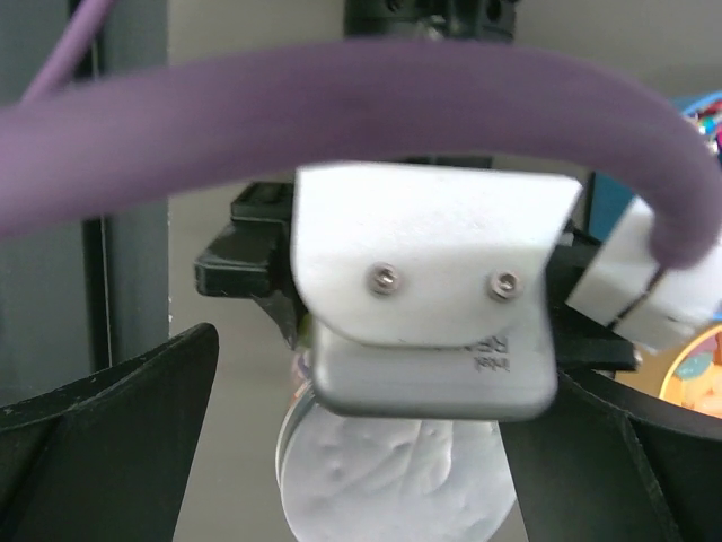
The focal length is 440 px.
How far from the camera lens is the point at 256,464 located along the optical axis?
0.871ft

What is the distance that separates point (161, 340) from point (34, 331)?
2.45 inches

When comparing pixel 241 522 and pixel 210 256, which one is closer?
pixel 210 256

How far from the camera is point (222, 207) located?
0.723ft

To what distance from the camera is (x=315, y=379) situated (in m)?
0.070

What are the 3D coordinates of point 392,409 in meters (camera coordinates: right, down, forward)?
(0.005, 0.021, 0.070)

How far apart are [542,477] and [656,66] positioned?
21.0 cm

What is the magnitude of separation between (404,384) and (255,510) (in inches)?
10.05

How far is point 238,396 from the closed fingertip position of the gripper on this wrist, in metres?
0.132

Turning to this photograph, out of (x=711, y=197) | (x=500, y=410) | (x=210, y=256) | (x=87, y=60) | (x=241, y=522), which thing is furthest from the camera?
(x=241, y=522)

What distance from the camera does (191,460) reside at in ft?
0.413

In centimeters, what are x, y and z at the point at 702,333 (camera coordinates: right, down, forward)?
(16.4, 2.8, 21.0)

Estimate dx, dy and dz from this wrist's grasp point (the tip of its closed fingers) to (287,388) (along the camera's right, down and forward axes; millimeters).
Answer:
(-38, 45, 103)

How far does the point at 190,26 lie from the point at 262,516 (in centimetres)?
27.6

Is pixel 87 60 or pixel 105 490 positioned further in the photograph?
pixel 87 60

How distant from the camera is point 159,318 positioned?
0.247 m

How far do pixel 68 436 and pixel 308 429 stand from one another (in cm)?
7.5

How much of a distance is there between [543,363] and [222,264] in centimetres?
8.8

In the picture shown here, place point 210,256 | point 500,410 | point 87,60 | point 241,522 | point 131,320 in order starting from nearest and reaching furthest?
point 500,410, point 210,256, point 87,60, point 131,320, point 241,522

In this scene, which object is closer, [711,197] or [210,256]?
[711,197]

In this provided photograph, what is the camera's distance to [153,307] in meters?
0.245

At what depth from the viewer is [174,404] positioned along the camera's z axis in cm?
11.2

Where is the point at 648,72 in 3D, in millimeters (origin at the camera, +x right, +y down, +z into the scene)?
(139, -98, 212)

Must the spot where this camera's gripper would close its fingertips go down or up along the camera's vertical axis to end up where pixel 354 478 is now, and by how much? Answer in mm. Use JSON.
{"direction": "down", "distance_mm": 45}

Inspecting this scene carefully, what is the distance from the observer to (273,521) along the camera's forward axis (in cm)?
27.8

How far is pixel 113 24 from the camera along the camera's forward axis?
7.90 inches

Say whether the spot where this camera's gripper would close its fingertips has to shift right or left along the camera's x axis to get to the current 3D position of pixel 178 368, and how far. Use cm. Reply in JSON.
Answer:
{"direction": "left", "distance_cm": 4.3}
